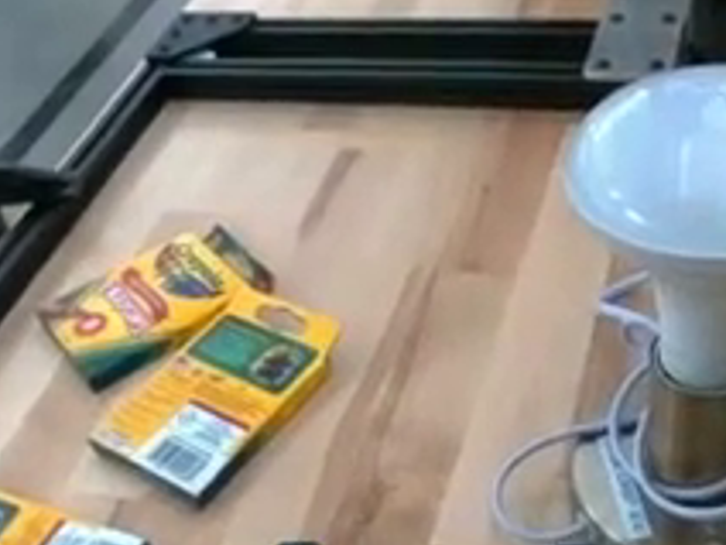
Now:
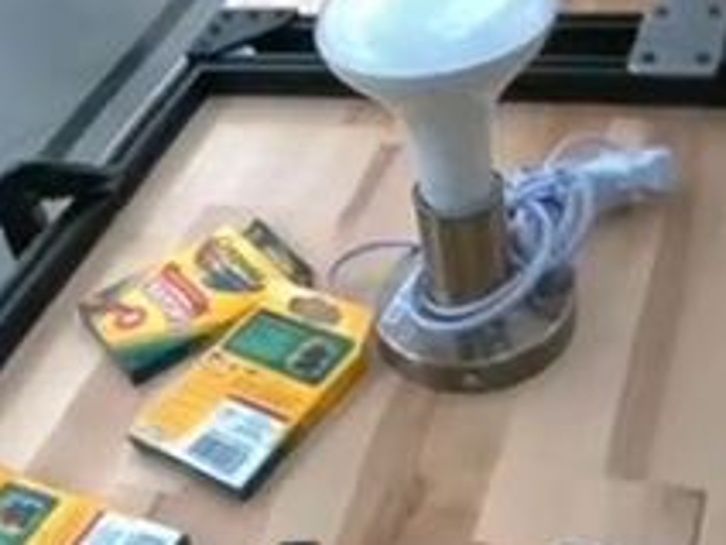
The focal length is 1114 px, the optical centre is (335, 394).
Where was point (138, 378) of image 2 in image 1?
[98, 385]
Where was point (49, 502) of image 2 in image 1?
[9, 510]
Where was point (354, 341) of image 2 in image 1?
[318, 349]
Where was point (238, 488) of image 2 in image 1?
[196, 495]
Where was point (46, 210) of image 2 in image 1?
[5, 216]
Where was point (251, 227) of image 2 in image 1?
[211, 234]
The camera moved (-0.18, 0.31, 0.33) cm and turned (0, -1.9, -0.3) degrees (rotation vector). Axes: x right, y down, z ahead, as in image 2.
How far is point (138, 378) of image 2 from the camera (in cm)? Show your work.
Match in image 1: (98, 385)
Lens distortion: small
Corrected for the turn = (98, 385) rotated by (0, 1.9, 0.3) degrees = (136, 384)
Shift in y = 384 − 378 = 6 px, too small to triangulate
Depth by eye ≈ 55.8 cm
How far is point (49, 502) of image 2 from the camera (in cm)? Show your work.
Match in image 1: (9, 510)
Lens distortion: small
Corrected for the turn = (9, 510) rotated by (0, 1.9, 0.3) degrees = (48, 507)
Shift in y = 507 − 502 = 5 px, too small to triangulate
Depth by eye ≈ 49.6 cm
